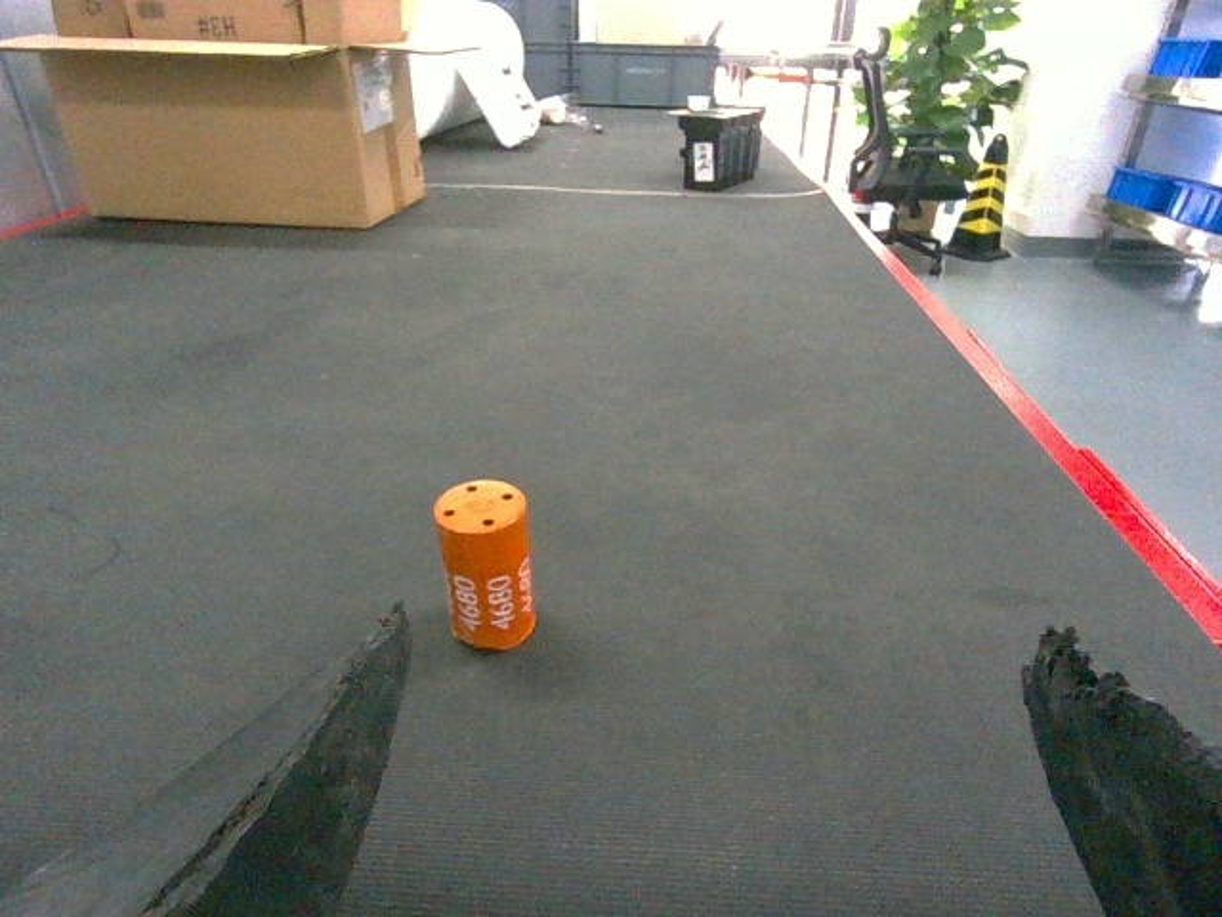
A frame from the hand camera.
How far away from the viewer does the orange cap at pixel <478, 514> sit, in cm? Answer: 37.1
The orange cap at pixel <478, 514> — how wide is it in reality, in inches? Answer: 1.6
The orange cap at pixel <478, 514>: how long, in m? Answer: 0.087
